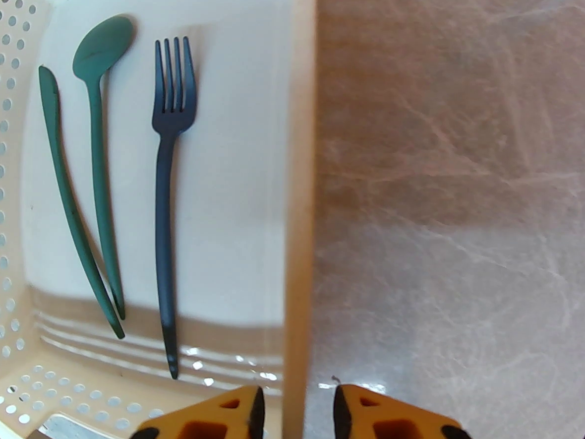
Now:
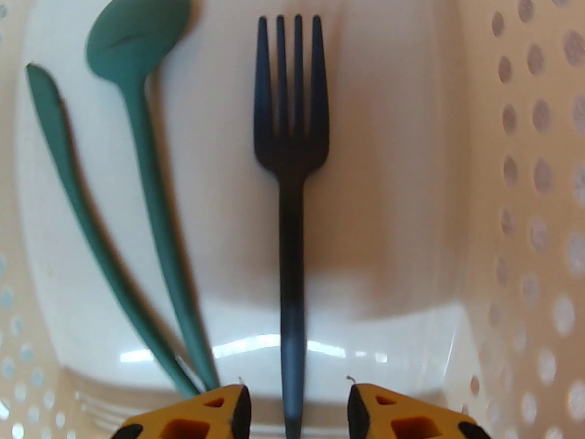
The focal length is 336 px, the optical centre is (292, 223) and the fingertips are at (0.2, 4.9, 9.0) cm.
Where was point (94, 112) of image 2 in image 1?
[74, 99]
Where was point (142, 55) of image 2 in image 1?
[100, 64]
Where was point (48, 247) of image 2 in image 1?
[35, 188]
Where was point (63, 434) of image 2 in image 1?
[14, 337]
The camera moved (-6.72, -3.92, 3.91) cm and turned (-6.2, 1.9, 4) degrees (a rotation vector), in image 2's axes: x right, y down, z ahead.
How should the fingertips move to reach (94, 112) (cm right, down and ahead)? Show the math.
Match in image 1: (74, 99)
Lens distortion: too large to triangulate
Depth ≈ 10.3 cm
Right of the camera ≈ -7.5 cm
Down from the camera ≈ -4.2 cm
From the fingertips = (right, down, depth) - fingertips = (-7.5, -4.2, 10.3) - (0.2, 4.9, 9.0) = (-7.7, -9.1, 1.3) cm
Would the fingertips close on that exact spot? no
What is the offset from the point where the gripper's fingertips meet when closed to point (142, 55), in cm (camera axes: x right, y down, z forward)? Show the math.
Match in image 1: (100, 64)
Lens distortion: too large to triangulate
Depth ≈ 8.8 cm
Right of the camera ≈ -4.8 cm
Down from the camera ≈ -5.4 cm
From the fingertips = (right, down, depth) - fingertips = (-4.8, -5.4, 8.8) - (0.2, 4.9, 9.0) = (-5.0, -10.3, -0.2) cm
Would the fingertips close on that exact spot? no
